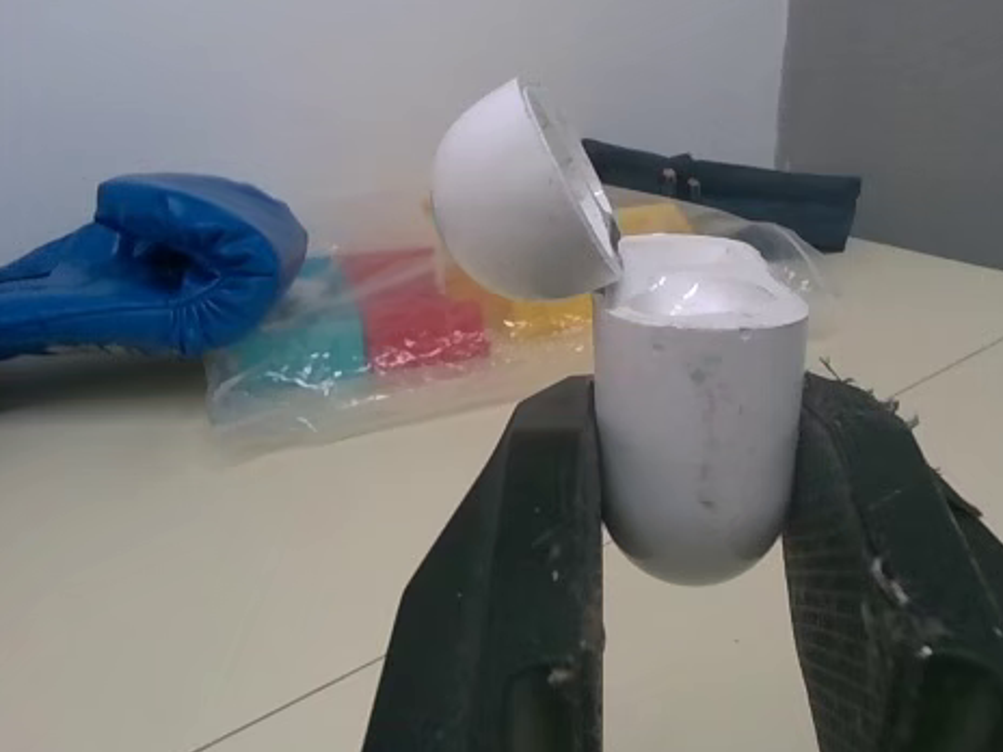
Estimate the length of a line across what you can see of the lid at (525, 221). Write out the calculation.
Real span ≈ 2.0 cm
Endpoints: (471, 107), (561, 296)
Apparent span = sqrt((561 - 471)^2 + (296 - 107)^2) = 209 px
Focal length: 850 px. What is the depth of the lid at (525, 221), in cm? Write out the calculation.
Depth = focal length * real span / apparent span = 850 * 2.0 / 209 = 8.1 cm
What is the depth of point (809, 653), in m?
0.08
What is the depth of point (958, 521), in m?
0.07
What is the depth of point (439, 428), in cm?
40.9
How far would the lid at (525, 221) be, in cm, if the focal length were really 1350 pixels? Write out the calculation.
Depth = focal length * real span / apparent span = 1350 * 2.0 / 209 = 12.9 cm
